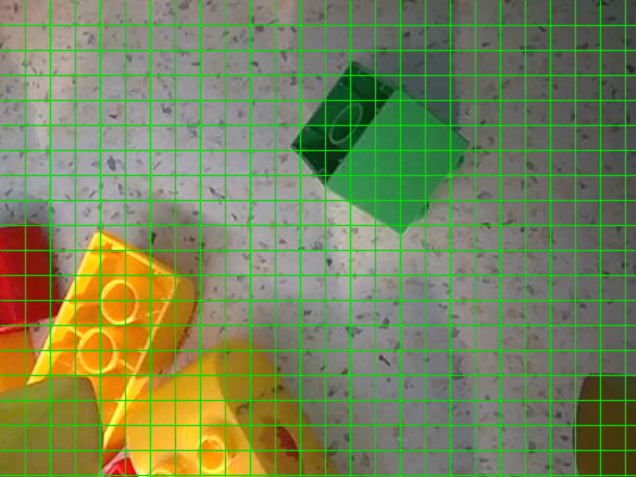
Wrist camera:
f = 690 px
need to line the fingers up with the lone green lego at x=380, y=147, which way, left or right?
right
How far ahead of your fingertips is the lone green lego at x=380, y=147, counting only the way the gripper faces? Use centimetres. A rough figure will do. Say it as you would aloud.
nine centimetres
